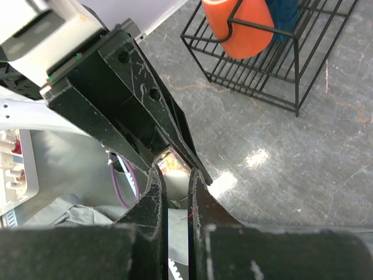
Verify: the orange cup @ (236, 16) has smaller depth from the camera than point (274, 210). yes
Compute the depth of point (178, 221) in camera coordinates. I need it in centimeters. 46.6cm
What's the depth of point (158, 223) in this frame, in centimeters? 7.6cm
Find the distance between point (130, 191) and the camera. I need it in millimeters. 581mm
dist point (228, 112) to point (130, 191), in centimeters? 27.1cm
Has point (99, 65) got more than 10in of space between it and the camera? no
